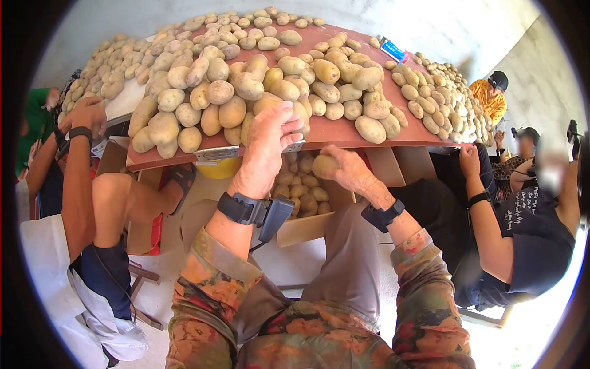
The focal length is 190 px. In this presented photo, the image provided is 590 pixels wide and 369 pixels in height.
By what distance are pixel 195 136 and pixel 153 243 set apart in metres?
0.554

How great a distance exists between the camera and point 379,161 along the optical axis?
0.797 m

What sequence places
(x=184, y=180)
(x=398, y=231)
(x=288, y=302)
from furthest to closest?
(x=184, y=180) → (x=288, y=302) → (x=398, y=231)

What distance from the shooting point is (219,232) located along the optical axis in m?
0.217

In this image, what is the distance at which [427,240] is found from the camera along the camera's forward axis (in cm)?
27.6

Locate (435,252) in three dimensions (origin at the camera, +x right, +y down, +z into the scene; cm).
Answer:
(23.2, 12.9, 26.0)

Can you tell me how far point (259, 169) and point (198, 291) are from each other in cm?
18.5

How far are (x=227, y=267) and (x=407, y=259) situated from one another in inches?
11.76

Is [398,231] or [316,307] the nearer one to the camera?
[398,231]

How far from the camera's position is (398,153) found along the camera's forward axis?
0.902m

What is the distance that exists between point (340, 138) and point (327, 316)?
1.367 feet

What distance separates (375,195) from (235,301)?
0.297 metres

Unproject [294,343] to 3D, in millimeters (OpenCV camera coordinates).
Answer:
(-16, 241, 202)

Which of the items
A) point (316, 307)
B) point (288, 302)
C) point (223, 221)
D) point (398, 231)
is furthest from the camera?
point (288, 302)

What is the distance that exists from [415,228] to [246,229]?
0.283 m

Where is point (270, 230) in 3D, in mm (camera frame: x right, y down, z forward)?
(-49, 71, 257)

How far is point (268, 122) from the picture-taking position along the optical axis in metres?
0.243

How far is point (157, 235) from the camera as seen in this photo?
1.907ft

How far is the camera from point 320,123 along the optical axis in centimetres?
47.5

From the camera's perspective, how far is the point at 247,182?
0.746ft

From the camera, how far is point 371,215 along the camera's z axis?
0.362 meters

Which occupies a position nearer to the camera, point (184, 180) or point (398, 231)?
point (398, 231)

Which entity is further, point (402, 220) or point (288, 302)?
point (288, 302)
